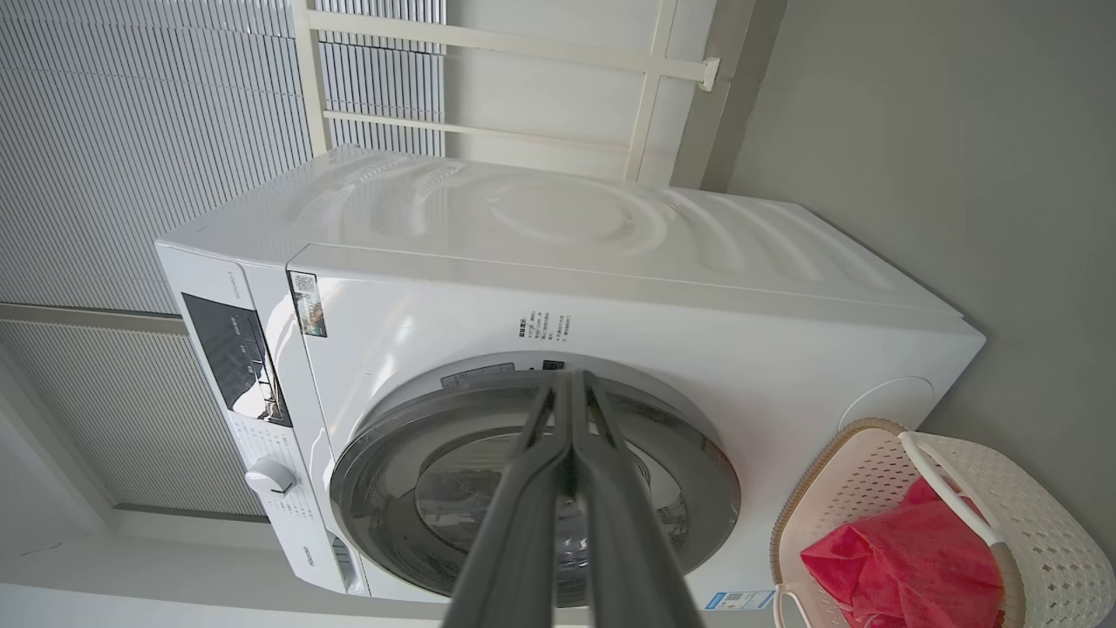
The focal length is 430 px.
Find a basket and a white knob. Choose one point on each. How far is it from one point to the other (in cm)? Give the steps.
Basket: pixel (826, 500), depth ≈ 49.5 cm
White knob: pixel (268, 478), depth ≈ 48.4 cm
Offset across the image ≈ 64.5 cm
Depth offset = 49.5 - 48.4 = 1.1 cm
Straight-line distance = sqrt(offset across the image^2 + depth offset^2) = sqrt(64.5^2 + 1.1^2) = 64.5 cm
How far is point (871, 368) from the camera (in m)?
0.416
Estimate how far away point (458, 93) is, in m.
1.059
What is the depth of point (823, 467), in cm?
47.7
